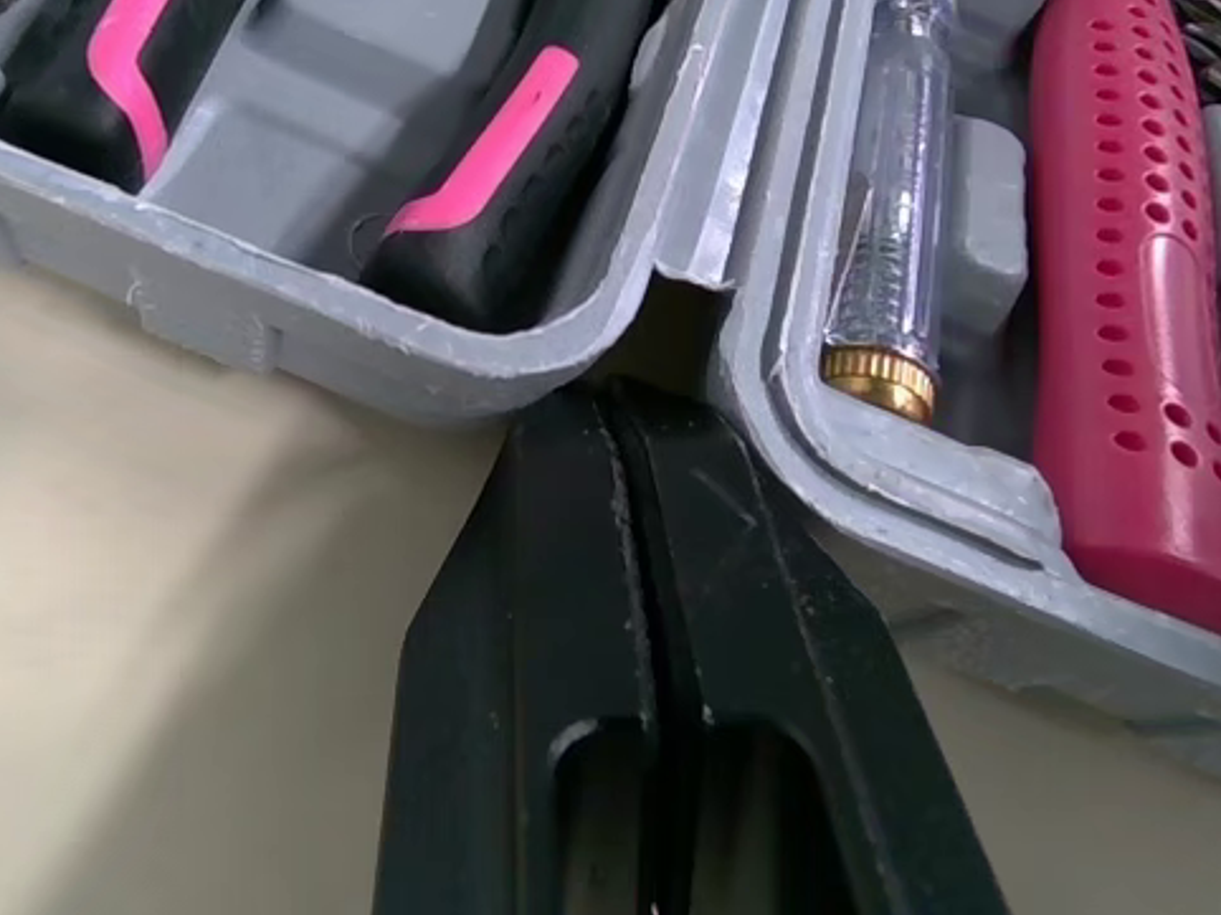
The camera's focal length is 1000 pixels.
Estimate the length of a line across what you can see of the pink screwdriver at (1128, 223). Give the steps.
Real size ≈ 2.2 cm
Opposite edges: (1032, 238), (1213, 210)
Size in the image = √((1213 - 1032)² + (238 - 210)²) = 183 px
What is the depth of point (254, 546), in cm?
8.6
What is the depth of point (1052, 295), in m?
0.107
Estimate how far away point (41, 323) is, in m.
0.091
